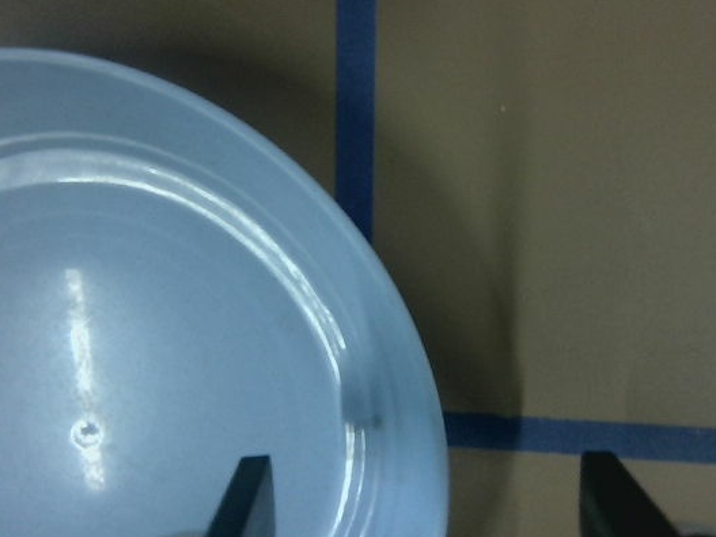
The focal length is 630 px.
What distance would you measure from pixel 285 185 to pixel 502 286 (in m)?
0.060

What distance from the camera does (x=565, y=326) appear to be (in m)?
0.160

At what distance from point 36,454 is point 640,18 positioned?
199mm

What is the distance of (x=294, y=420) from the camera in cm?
17.0

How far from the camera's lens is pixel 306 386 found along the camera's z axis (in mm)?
167

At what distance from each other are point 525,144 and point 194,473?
0.126 meters

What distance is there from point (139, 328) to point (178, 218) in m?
0.033

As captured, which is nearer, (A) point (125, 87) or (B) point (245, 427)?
(A) point (125, 87)

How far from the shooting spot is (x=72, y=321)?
0.573ft

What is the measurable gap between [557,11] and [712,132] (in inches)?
1.87

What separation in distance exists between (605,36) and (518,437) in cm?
10.4

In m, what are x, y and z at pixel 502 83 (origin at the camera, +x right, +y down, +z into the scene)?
(0.035, -0.045, 0.152)

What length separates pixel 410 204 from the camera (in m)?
0.159

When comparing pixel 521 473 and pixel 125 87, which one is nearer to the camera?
pixel 125 87

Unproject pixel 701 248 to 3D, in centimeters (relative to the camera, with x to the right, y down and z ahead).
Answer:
(8.5, -0.5, 15.2)

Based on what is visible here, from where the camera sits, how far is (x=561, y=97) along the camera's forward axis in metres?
0.150

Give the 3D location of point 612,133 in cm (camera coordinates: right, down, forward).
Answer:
(6.2, -3.3, 15.0)

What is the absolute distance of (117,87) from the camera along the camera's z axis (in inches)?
5.62

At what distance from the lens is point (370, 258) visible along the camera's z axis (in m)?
0.140

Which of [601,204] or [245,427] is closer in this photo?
[601,204]

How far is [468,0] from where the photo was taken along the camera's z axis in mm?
149
